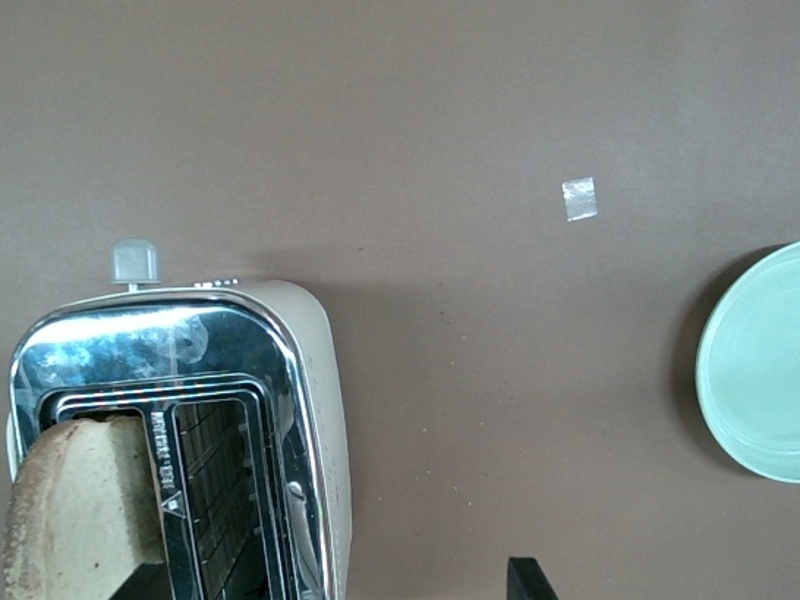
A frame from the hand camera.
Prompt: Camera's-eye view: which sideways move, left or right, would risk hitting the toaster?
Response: left

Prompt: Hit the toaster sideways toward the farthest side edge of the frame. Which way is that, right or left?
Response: right

